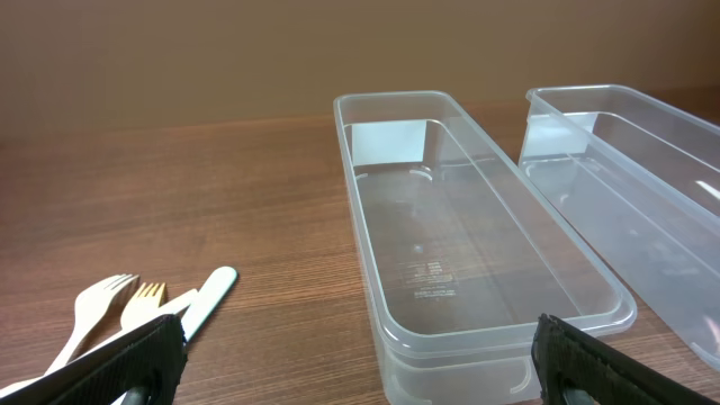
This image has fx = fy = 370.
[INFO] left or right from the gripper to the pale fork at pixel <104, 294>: Left.
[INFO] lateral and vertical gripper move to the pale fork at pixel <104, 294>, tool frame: Left: 20.6 centimetres, down: 12.2 centimetres.
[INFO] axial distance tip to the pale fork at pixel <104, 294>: 15.8 centimetres.
